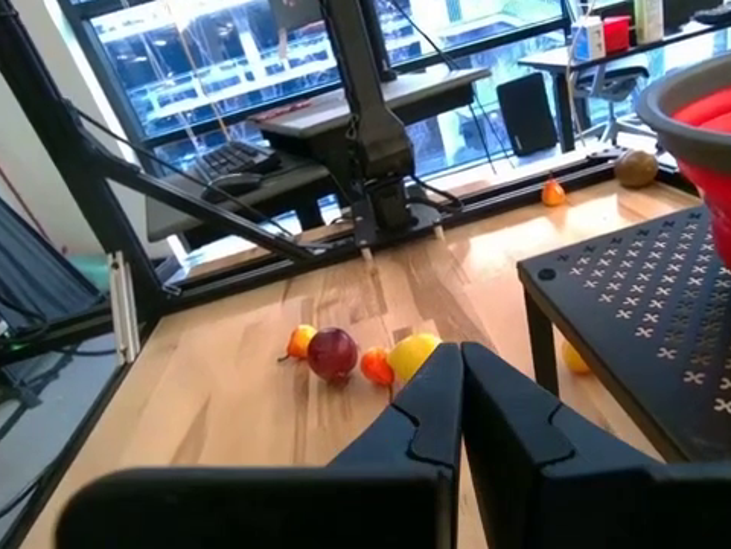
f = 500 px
- How far away does the surface at column 174, row 365 sit from the point where this was shot? Round it. Don't use digits.
- Sixty centimetres
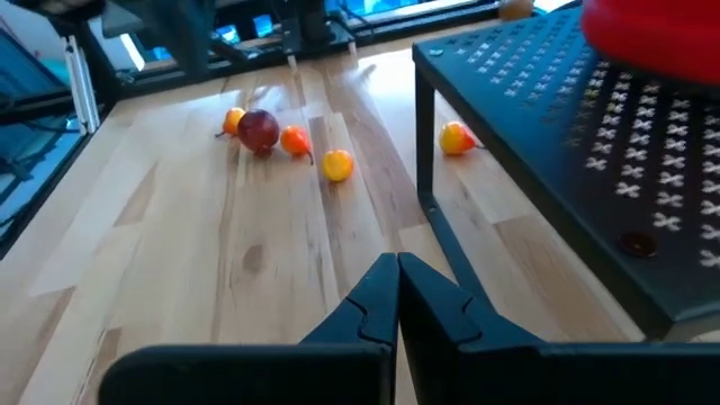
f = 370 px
- How far away does the surface at column 360, row 267 sit from the point where this was shot? Round it. Don't use digits.
- Twenty-nine centimetres
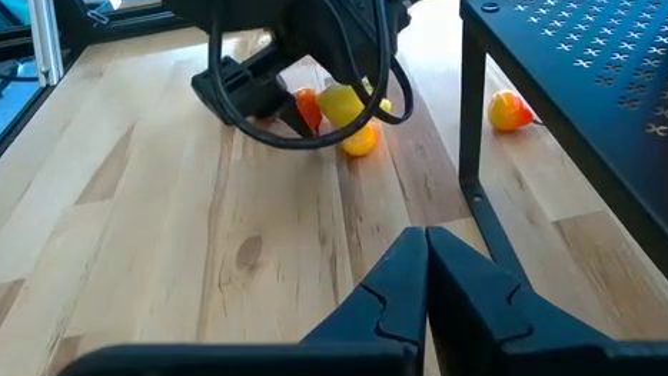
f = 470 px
- How far away does the surface at column 293, row 213 sit from the point where this was shot? Round it. Don't use digits.
- Thirty-four centimetres
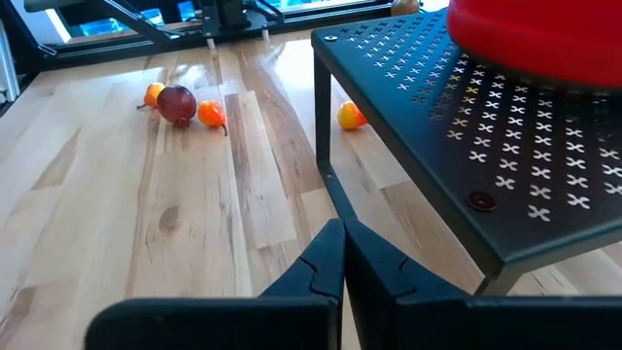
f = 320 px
- How far away does the surface at column 548, row 251 sit from the point where this was shot? Round it. Don't use digits.
- Ten centimetres
